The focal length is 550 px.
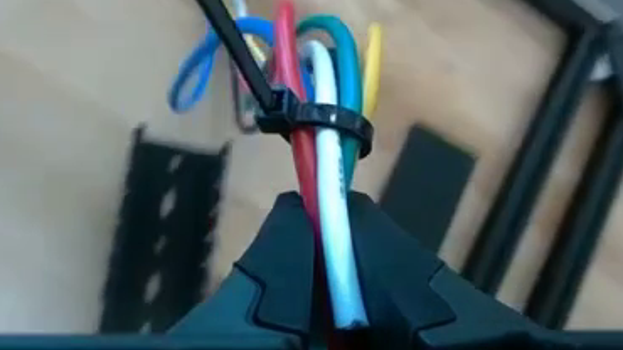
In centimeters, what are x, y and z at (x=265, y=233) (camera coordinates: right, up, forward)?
(-0.7, -0.9, 8.6)

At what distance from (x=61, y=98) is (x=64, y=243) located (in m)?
0.085

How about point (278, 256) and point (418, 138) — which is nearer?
point (278, 256)

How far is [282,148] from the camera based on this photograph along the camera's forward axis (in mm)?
349

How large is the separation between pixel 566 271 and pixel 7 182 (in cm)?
35.7

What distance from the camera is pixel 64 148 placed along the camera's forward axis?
31.2 cm

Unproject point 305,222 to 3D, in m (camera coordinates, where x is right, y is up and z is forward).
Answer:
(-0.001, -0.008, 0.091)

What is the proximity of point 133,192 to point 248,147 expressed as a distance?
75 millimetres

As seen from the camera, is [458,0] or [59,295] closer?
[59,295]

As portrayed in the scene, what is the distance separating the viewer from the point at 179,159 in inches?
12.91

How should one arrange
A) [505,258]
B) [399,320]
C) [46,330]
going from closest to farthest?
[399,320], [46,330], [505,258]

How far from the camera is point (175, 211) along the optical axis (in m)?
0.325

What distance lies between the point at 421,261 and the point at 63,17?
312mm

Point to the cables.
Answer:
(332, 194)

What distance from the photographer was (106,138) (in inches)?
12.58

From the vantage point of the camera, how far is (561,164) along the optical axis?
1.304 feet

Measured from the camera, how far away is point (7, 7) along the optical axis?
310mm

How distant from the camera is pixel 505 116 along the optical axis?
39.7 centimetres
